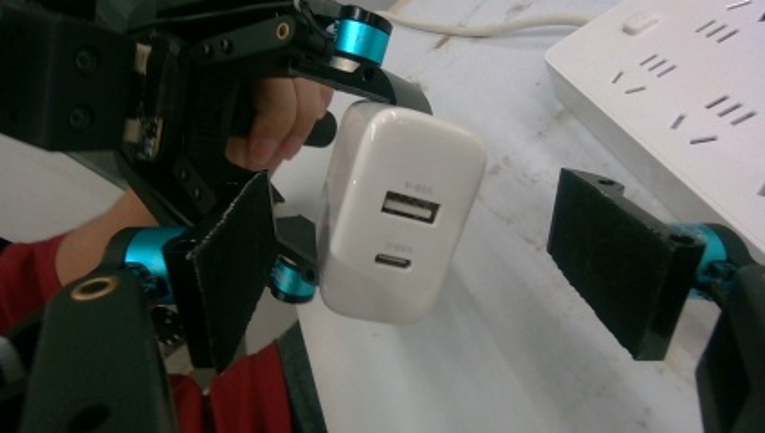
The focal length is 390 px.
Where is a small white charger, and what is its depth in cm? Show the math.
Location: (406, 165)
Opposite edges: (361, 318), (422, 114)
Apparent size = √((422 − 361)² + (318 − 114)²) = 213 px
True size ≈ 6.4 cm
Depth = focal length × true size ÷ apparent size = 390 × 6.4 ÷ 213 = 11.7 cm
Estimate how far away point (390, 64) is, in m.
0.404
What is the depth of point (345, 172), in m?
0.114
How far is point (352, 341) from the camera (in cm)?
22.7
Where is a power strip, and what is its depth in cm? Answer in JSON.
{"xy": [657, 69], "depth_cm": 17.7}
